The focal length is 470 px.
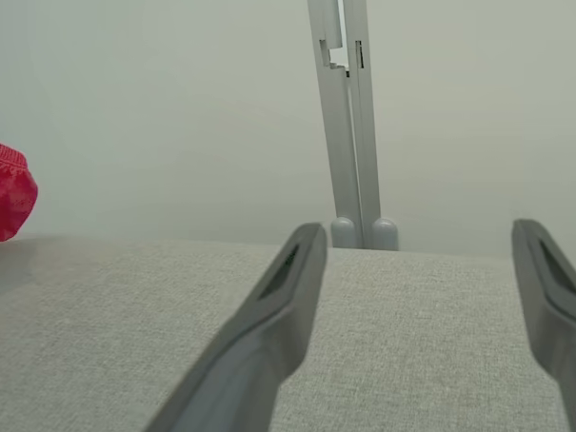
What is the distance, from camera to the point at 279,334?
8.4 centimetres

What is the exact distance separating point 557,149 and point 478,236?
171mm

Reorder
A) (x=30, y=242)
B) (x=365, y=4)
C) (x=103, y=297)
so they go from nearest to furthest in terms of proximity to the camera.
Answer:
(x=103, y=297), (x=30, y=242), (x=365, y=4)

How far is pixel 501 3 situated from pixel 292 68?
0.943 feet

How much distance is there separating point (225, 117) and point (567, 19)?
1.610 feet

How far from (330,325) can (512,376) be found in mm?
118

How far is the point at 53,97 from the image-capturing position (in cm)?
85.0

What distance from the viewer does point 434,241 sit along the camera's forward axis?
2.258ft

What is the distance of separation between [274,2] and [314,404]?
0.531 m

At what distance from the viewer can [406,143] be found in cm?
63.6

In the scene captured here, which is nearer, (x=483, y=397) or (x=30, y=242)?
(x=483, y=397)

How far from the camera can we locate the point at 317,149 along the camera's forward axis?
69.8cm

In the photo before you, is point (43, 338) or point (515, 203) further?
point (515, 203)

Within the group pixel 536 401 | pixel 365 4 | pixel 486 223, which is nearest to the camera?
pixel 536 401

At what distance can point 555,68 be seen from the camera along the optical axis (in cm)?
50.8

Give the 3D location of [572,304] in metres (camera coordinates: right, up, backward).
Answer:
(0.049, -0.016, -0.074)

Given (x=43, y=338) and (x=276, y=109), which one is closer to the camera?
(x=43, y=338)

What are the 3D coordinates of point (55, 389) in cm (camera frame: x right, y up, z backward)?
(-13.0, -9.9, -30.7)

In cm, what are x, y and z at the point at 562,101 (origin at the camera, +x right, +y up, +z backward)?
(33.7, 14.3, -52.1)

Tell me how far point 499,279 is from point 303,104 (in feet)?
1.389

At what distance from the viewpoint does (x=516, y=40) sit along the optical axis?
515 mm

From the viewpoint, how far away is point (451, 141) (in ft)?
1.988

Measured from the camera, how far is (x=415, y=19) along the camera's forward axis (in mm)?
557
